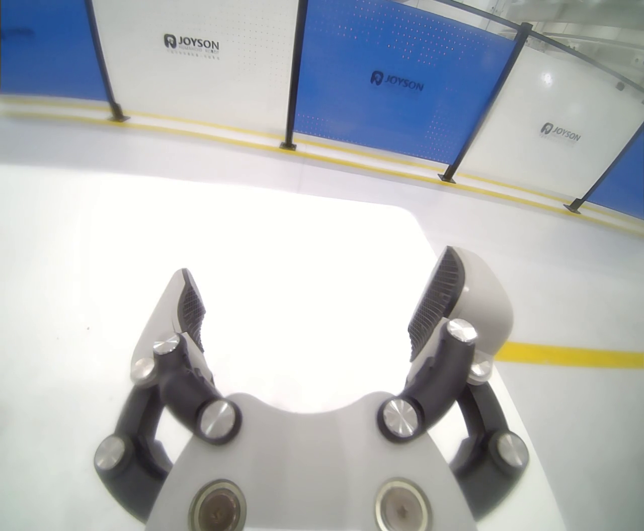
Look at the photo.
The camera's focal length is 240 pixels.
Q: Compute the depth of the surface at (153, 281) in camera coordinates. Reply in plain English.
A: It's about 256 millimeters away.
Q: distance from the surface at (153, 281) to the surface at (362, 242)? Reply in plain English.
A: Roughly 263 millimeters.
Q: distance the surface at (573, 165) and the surface at (349, 58)
Reply in plain English.
A: They're about 2152 millimeters apart.
Q: Please tell me the depth of the surface at (349, 58) as seen from the camera. Reply in plain English.
A: Estimated at 1611 millimeters.
Q: Where along the depth axis is the surface at (107, 229), counting from the camera? Reply in plain English.
A: The depth is 297 millimeters.
Q: How much distance separates the camera from the surface at (573, 165)? Reply in plain English.
A: About 1947 millimeters.
